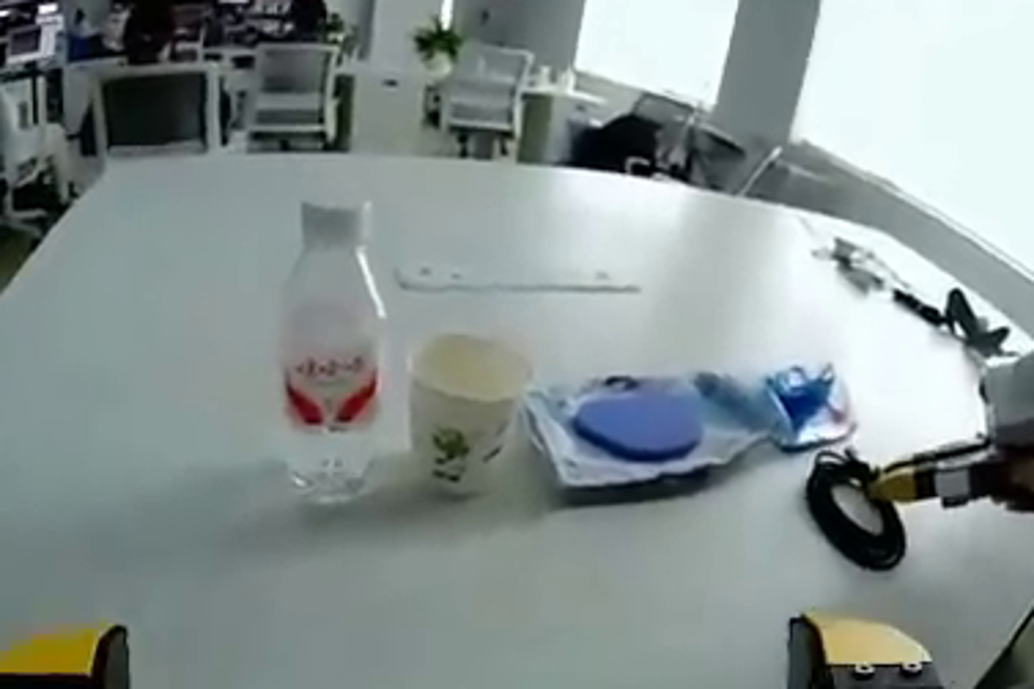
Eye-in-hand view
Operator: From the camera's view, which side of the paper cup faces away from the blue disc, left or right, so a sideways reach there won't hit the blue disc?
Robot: left
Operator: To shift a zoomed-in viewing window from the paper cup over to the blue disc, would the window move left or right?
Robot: right
